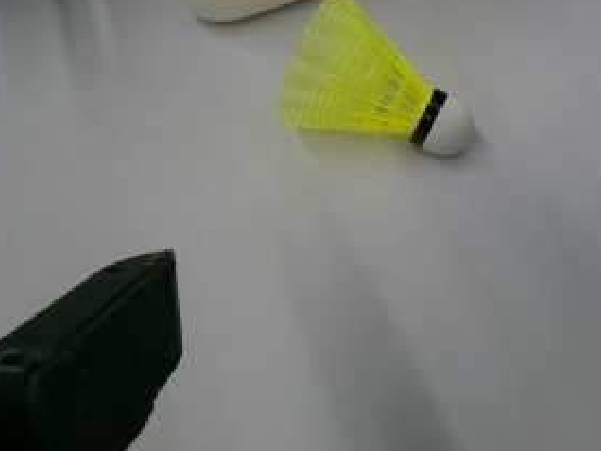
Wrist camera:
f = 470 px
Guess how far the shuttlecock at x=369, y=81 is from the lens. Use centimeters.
19.6 centimeters.
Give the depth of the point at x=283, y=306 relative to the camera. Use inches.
7.7 inches.
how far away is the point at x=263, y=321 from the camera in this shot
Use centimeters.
19.3 centimeters.
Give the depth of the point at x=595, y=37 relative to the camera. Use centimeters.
23.4 centimeters.
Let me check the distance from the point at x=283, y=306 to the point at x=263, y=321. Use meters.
0.010 meters.
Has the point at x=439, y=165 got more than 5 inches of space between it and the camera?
Yes.
